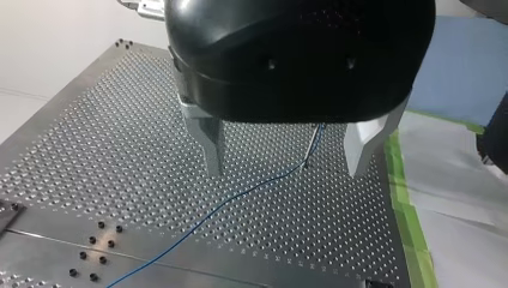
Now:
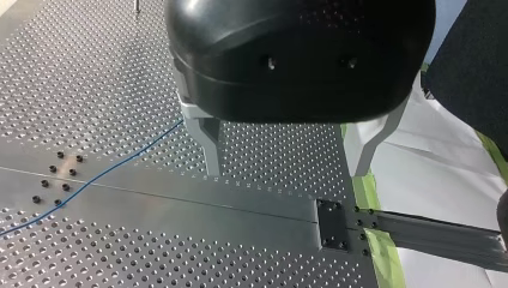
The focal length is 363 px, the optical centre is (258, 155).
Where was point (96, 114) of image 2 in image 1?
[140, 183]
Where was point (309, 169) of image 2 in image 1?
[357, 244]
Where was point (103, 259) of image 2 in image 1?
out of view
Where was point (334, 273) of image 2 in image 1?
out of view
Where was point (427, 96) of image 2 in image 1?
[484, 161]
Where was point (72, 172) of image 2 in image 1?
[111, 243]
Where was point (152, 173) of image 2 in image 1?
[190, 245]
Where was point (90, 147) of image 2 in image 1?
[131, 216]
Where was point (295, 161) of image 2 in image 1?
[340, 232]
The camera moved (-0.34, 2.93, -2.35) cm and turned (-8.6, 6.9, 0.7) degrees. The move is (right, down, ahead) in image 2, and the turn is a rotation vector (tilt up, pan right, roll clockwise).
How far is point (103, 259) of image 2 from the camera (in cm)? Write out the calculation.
Same point in image 1: out of view, so can't triangulate
Estimated depth ≈ 50.4 cm
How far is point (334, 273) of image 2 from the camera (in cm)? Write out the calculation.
Same point in image 1: out of view, so can't triangulate
Estimated depth ≈ 58.8 cm
